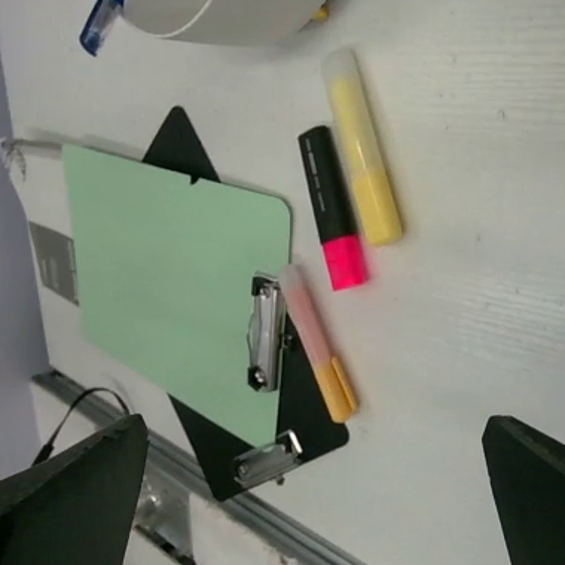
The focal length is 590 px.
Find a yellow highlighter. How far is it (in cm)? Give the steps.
Position in the image: (362, 146)
Edge pixels: (332, 52), (387, 244)
Span in the image = sqrt((387 - 332)^2 + (244 - 52)^2) = 200 px
Actual span ≈ 12.1 cm
Depth = focal length * actual span / span in the image = 590 * 12.1 / 200 = 35.7 cm
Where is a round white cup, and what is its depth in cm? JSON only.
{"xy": [226, 3], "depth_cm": 29.5}
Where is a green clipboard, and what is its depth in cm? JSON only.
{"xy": [167, 278], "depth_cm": 53.5}
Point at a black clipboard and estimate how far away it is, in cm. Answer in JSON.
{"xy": [311, 428], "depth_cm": 46.0}
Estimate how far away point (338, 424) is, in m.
0.439
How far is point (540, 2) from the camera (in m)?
0.272
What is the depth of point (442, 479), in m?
0.384
